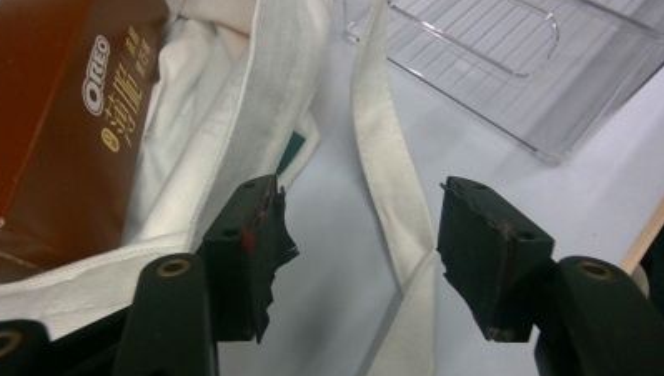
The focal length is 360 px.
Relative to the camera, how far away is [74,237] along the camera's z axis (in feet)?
0.43

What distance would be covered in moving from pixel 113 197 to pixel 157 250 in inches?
1.99

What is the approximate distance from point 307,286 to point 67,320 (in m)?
0.09

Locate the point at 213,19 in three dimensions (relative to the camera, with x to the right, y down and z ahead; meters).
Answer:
(-0.073, -0.104, 0.223)

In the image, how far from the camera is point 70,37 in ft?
0.48

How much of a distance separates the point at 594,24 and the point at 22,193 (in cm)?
30.3

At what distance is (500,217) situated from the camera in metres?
0.08

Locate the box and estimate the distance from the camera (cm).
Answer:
[49, 110], 12.6 cm

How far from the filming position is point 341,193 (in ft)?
0.60

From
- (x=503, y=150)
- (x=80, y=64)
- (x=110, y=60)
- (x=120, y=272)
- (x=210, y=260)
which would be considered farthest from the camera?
(x=503, y=150)

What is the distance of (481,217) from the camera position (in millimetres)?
81

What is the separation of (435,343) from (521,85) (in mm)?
150

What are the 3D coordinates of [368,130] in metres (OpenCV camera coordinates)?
(0.017, -0.027, 0.172)

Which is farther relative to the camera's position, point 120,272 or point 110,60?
point 110,60

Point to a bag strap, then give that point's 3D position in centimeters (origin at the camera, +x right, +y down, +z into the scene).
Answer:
(383, 175), at (2.5, -0.6, 17.3)

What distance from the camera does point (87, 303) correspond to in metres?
0.13

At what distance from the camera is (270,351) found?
149 mm

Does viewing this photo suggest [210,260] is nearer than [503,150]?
Yes

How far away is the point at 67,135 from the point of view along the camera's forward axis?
13.3cm
